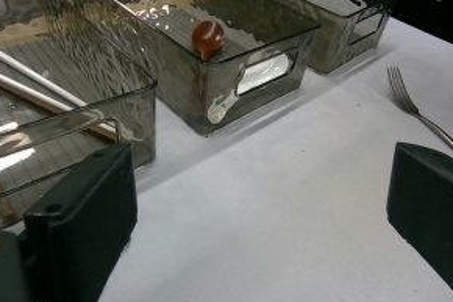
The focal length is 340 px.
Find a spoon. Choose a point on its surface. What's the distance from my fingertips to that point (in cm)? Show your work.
Where the fingertips would meet: at (264, 160), depth ≈ 11.4 cm
Spoon: at (210, 32), depth ≈ 40.6 cm
Ahead = object depth - fingertip depth = 40.6 - 11.4 = 29.2 cm
Right of the fingertips ≈ -4.0 cm
Down from the fingertips ≈ -13.4 cm
Total distance = sqrt(ahead^2 + right^2 + down^2) = sqrt(29.2^2 + (-4.0)^2 + (-13.4)^2) = 32.4 cm
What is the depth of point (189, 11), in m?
0.496
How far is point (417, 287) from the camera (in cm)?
23.2
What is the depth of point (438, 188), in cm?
7.9
